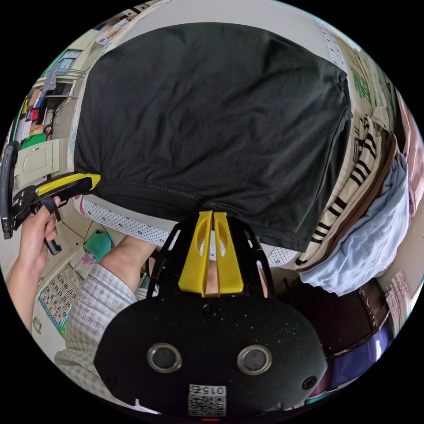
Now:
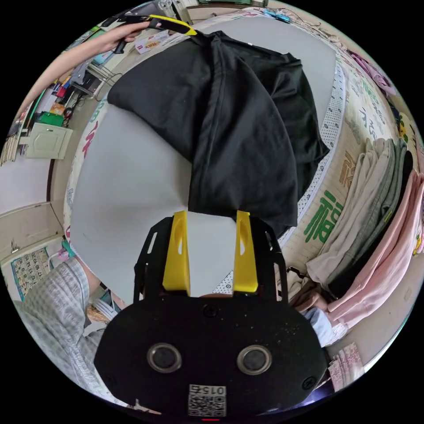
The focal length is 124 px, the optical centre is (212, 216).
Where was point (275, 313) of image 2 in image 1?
on the gripper
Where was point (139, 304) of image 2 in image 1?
on the gripper
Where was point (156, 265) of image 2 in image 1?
on the gripper
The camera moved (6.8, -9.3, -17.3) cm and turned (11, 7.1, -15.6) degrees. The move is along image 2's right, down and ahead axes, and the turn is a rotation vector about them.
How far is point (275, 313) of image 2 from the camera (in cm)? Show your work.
Same point in image 1: it moves with the camera, so can't triangulate
Depth by eye ≈ 4.1 cm
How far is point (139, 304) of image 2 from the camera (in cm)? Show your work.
Same point in image 1: it moves with the camera, so can't triangulate
Depth by eye ≈ 4.5 cm
